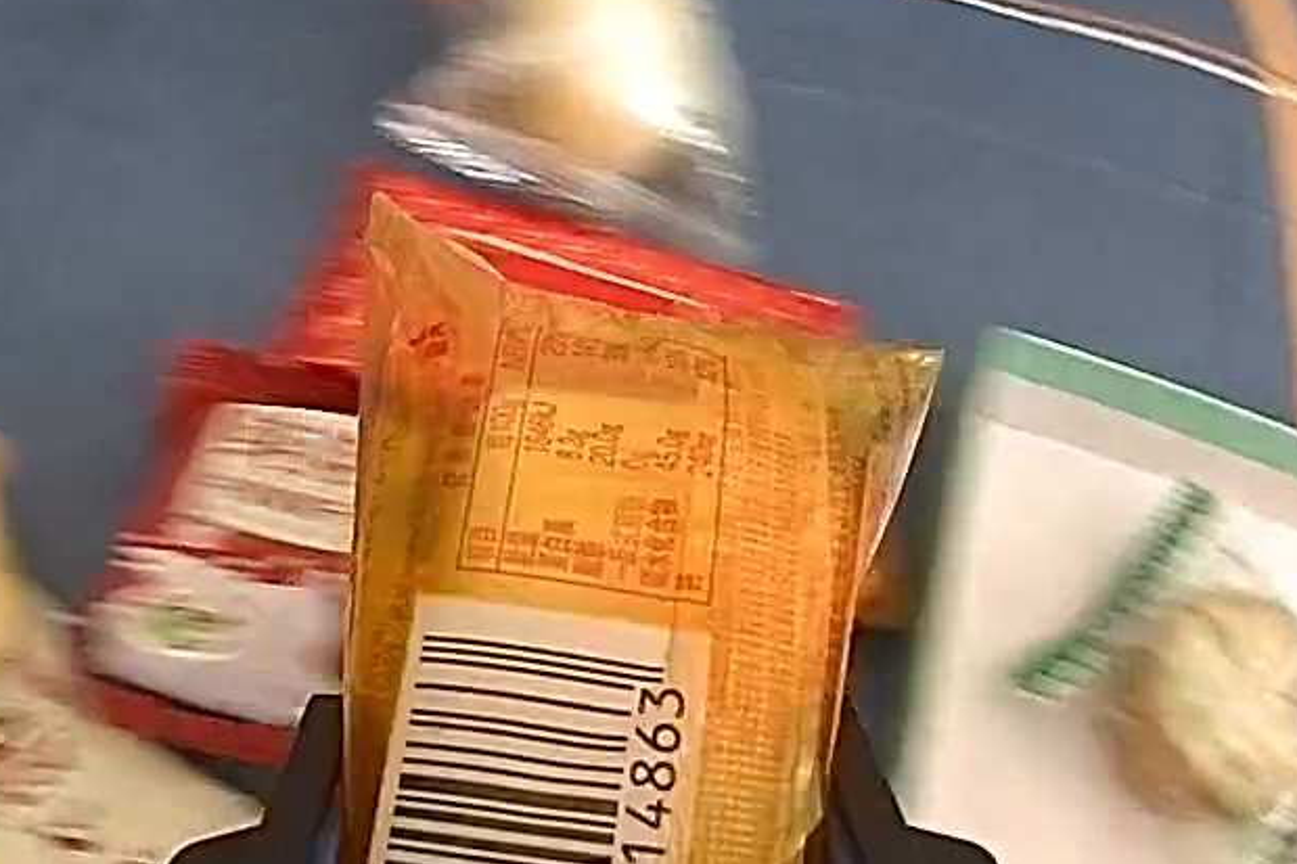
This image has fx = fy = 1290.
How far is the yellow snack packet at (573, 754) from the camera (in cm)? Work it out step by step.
Actual span ≈ 3.9 cm
Opposite edges: (346, 737), (822, 774)
Span in the image = sqrt((822 - 346)^2 + (774 - 737)^2) = 477 px
Depth = focal length * actual span / span in the image = 1290 * 3.9 / 477 = 10.5 cm
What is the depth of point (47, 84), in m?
0.296
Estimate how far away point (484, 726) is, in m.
0.100
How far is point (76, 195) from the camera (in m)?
0.282
